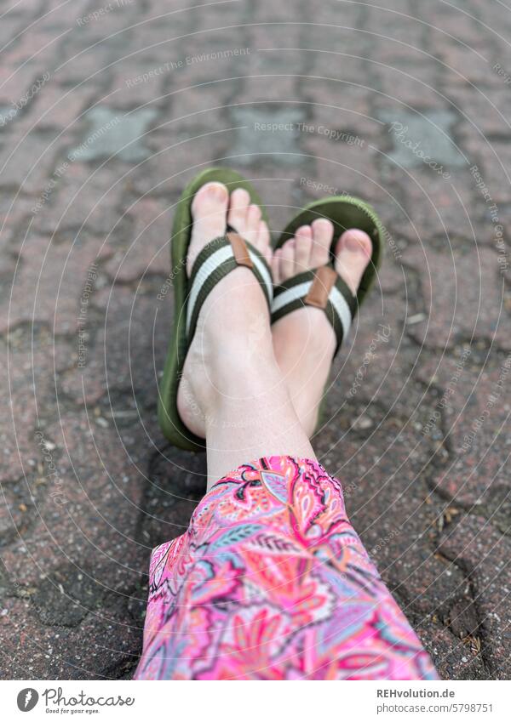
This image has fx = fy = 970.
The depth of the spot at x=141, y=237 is 95.1 centimeters.
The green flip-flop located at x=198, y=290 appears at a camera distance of 81.8 centimeters.
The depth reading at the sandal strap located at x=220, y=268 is 82.6 centimeters.
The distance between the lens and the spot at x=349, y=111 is 108.2 centimeters.
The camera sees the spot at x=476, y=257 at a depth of 93.1 centimeters.
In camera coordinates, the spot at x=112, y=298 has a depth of 90.0 centimeters.
